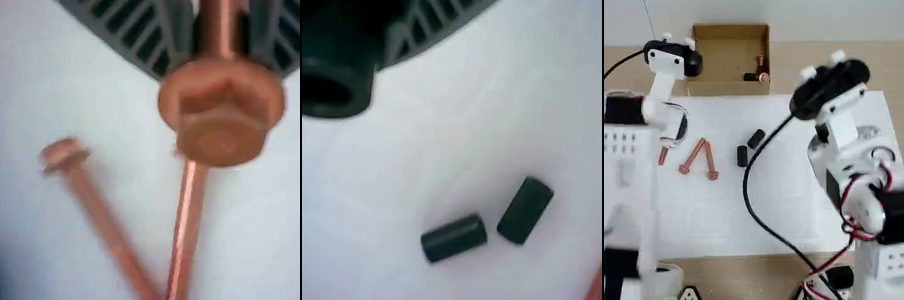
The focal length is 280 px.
What's the length of the vector from the spot at (x=122, y=119) to the spot at (x=47, y=48), in centimeters? Digits only.
Answer:
7.2
How far is the spot at (x=57, y=27) away from the spot at (x=12, y=41), in centimeters? Digits only.
Answer:
3.3
is the spot at (x=47, y=48) further away than 40 centimetres from cam
(yes/no)
Answer:
No
What is the depth value of the spot at (x=12, y=41), in centimeters? Digits only.
Answer:
19.4
